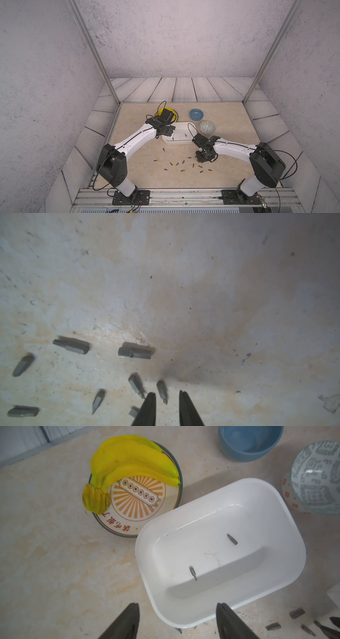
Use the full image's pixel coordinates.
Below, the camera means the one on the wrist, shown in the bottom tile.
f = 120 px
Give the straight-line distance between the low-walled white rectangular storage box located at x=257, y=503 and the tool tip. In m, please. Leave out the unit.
0.202
